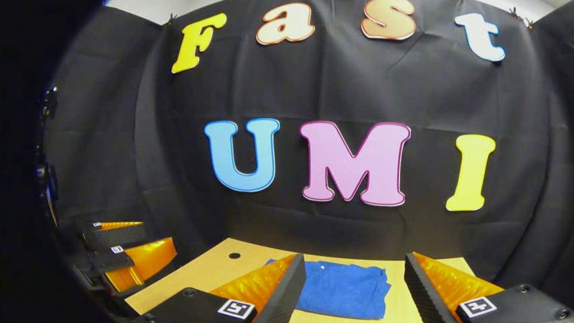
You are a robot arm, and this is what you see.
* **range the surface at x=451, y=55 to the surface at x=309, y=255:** 1064 mm.
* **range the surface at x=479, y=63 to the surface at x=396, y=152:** 513 mm.
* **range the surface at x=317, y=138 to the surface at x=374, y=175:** 231 mm.
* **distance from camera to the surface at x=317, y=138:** 691 mm.
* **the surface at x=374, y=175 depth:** 639 mm.
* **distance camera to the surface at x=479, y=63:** 442 mm.
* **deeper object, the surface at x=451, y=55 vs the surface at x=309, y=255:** The surface at x=309, y=255.
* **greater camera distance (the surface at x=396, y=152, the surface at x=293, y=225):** The surface at x=293, y=225.
